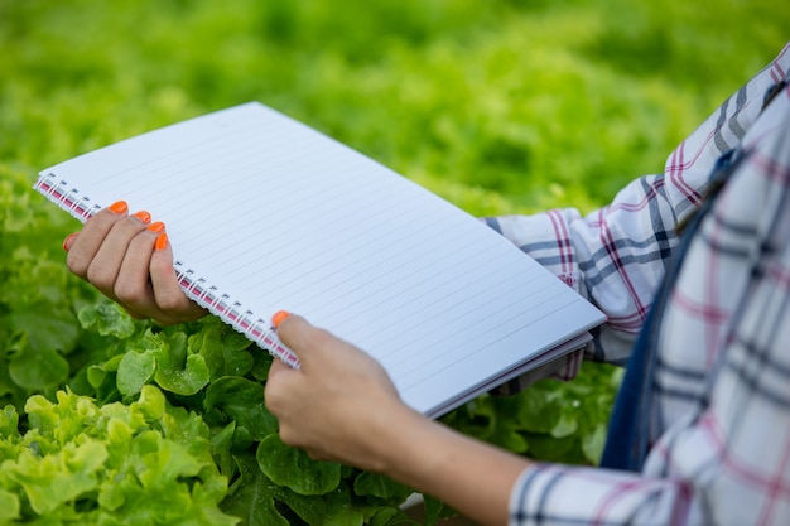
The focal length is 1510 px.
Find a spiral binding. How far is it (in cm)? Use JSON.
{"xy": [182, 274], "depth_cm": 96.3}
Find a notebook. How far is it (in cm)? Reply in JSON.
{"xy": [332, 249], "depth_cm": 100.4}
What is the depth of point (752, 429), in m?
0.771
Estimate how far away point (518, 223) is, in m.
1.087
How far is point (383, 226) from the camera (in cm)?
103.5
